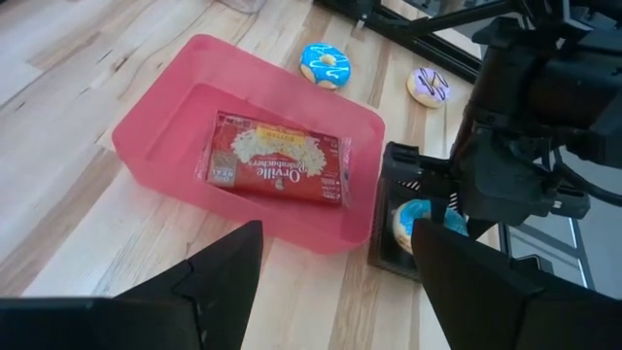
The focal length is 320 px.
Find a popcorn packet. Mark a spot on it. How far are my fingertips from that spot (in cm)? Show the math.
Where the fingertips would meet: at (342, 233), depth ~ 11.0 cm
Popcorn packet: at (277, 165), depth ~ 37.2 cm
Ahead = object depth - fingertip depth = 37.2 - 11.0 = 26.2 cm
Right of the fingertips ~ -5.2 cm
Down from the fingertips ~ -3.4 cm
Distance = sqrt(ahead**2 + right**2 + down**2) = sqrt(26.2**2 + (-5.2)**2 + (-3.4)**2) = 26.9 cm
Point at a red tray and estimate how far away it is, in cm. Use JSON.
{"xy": [160, 112], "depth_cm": 34.3}
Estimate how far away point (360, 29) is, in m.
0.62
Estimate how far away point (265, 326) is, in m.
0.30
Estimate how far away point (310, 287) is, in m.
0.33
